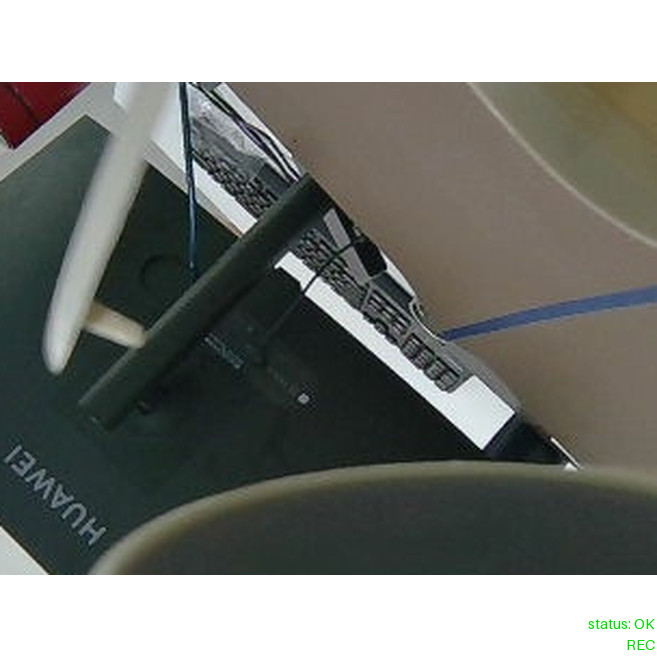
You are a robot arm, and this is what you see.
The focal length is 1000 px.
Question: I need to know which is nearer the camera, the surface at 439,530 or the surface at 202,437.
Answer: surface at 439,530

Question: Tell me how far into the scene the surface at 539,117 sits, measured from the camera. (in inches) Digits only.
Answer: 8.2

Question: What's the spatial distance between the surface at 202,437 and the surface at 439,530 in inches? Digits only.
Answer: 27.6

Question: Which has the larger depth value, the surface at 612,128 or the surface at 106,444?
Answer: surface at 106,444

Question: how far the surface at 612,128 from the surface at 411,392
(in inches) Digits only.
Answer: 25.5

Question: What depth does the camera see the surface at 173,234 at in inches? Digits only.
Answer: 36.1

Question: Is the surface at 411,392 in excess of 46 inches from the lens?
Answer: no

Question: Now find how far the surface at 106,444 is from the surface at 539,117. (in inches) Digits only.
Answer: 26.7

